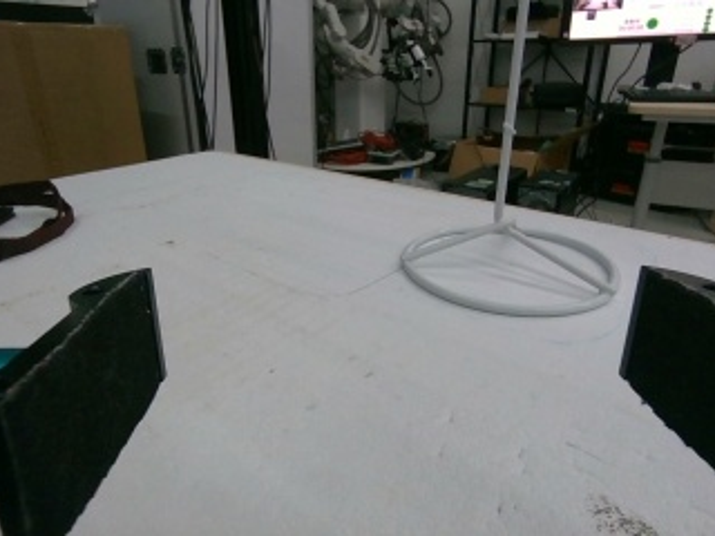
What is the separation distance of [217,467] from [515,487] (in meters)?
0.103

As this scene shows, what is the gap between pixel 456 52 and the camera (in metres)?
3.391

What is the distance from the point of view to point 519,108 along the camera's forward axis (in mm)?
2930

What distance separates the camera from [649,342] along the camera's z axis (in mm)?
80

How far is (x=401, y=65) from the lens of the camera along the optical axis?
307.9 cm

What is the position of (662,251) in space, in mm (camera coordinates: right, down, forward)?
(215, -12, 349)

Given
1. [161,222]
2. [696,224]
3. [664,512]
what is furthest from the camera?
[696,224]

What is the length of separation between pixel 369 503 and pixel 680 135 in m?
2.661

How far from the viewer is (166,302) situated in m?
0.284

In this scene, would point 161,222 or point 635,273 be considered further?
point 161,222

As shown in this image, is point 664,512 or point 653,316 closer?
point 653,316

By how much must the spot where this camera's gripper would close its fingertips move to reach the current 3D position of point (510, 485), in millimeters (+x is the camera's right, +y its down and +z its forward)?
(47, 67, 52)

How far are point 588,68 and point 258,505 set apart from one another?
320.7cm

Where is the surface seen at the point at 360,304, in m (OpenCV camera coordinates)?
(0.002, 0.021, 0.279)

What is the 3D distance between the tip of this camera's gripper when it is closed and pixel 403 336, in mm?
141

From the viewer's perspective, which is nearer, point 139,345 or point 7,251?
point 139,345

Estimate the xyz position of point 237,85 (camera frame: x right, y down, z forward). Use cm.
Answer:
(-35.7, -54.2, 143.0)

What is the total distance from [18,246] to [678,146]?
2.595 metres

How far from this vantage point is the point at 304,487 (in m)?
0.163

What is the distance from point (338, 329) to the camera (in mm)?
256

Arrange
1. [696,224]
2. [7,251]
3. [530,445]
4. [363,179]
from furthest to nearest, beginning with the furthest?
[696,224], [363,179], [7,251], [530,445]

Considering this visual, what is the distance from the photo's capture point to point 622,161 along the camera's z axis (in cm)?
258.7

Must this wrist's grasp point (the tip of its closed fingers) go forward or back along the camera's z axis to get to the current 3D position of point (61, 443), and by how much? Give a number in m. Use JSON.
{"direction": "back", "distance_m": 0.050}

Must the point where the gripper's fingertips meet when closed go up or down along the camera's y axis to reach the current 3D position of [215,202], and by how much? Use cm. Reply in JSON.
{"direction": "up", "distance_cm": 7.1}

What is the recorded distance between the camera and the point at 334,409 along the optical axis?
0.653 feet

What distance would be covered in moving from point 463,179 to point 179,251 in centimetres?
153.0

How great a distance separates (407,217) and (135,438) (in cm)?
29.6
